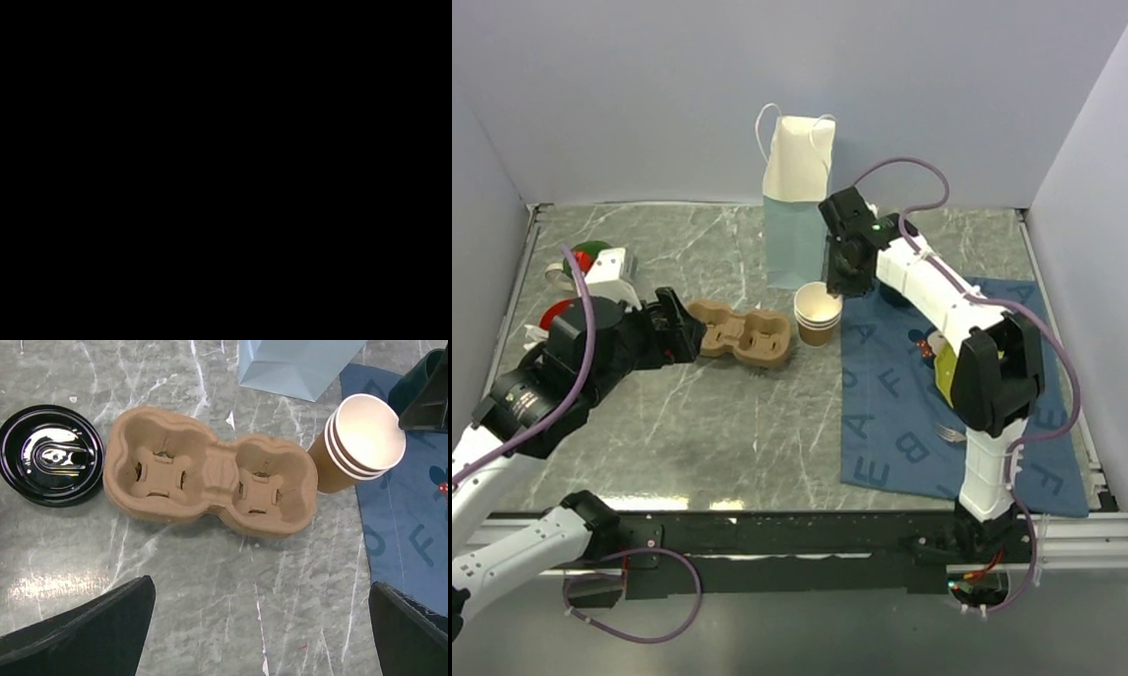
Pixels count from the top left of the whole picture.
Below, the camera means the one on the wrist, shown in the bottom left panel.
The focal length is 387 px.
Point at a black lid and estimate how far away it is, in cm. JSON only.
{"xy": [48, 453], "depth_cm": 35.8}
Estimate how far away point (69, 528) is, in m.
0.386
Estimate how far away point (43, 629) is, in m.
0.092
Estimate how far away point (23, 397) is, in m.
0.396
